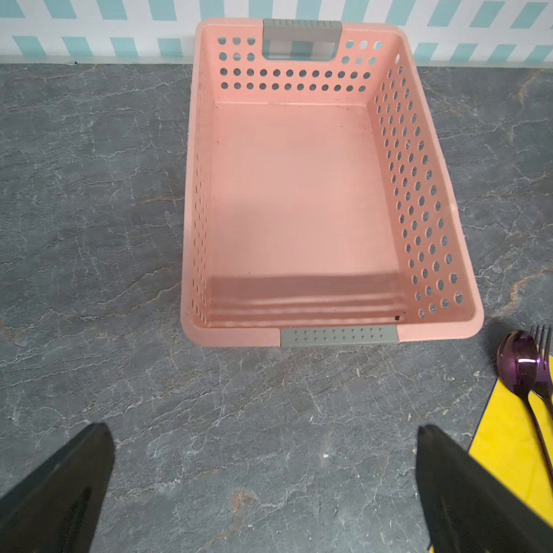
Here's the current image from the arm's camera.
<question>Is it true that the spoon at (518, 352) is anywhere but the right half of the image?</question>
<answer>no</answer>
<question>Does dragging the fork at (543, 388) leftward take it away from the middle of the image?</question>
<answer>no</answer>
<question>In the picture, is moving to the fork at (543, 388) from the centre a move away from or towards the left edge?</question>
<answer>away from</answer>
